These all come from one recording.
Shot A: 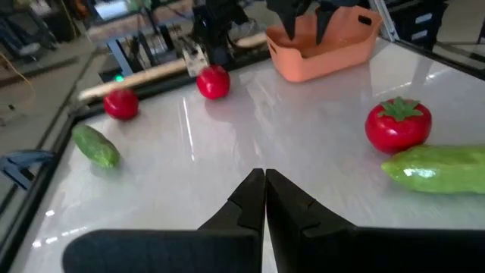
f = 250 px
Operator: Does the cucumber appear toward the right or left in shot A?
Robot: left
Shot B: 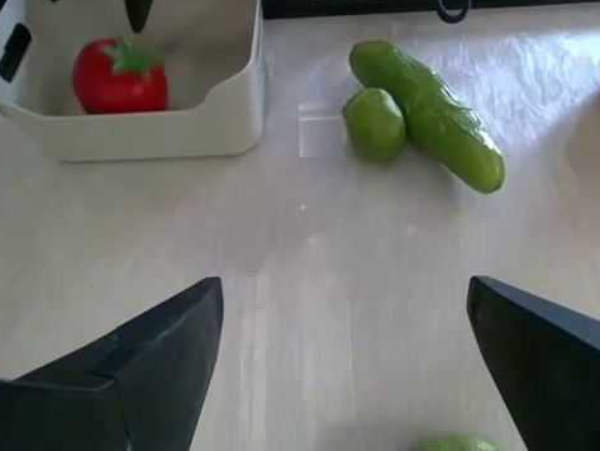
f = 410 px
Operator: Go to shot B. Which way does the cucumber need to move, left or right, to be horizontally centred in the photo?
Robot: left
